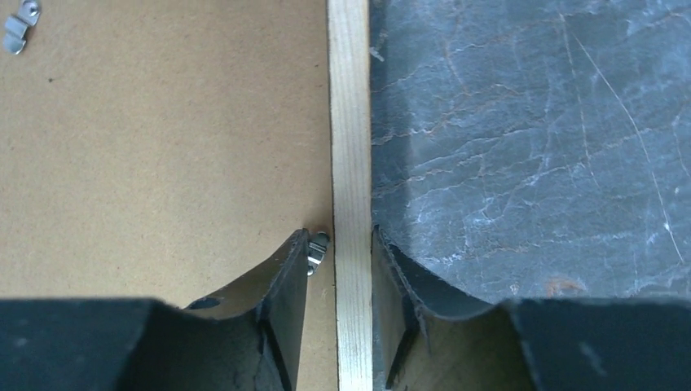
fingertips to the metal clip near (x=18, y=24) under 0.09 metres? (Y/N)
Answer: N
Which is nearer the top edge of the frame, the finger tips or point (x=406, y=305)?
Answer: the finger tips
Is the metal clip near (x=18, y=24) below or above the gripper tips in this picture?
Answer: above
